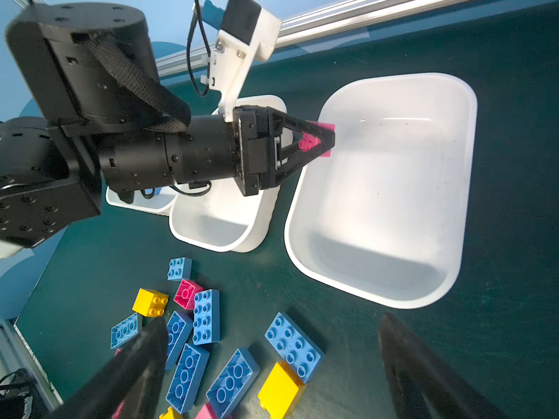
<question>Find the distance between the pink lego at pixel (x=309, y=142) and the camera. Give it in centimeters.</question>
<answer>about 23.0 centimeters</answer>
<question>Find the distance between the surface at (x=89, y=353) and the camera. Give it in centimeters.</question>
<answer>about 43.8 centimeters</answer>
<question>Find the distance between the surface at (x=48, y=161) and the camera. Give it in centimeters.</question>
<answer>about 14.1 centimeters</answer>
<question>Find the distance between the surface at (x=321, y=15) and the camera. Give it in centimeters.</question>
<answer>about 36.5 centimeters</answer>
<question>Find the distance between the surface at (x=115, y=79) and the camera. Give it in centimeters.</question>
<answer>about 13.3 centimeters</answer>
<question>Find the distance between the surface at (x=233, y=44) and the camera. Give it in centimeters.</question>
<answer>about 17.0 centimeters</answer>
